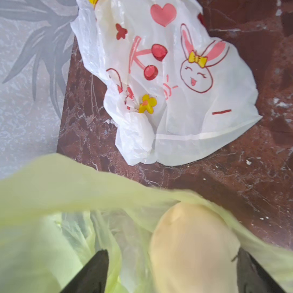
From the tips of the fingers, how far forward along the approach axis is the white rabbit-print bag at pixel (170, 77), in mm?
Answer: 201 mm
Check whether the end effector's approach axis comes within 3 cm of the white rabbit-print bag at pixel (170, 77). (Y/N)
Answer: N
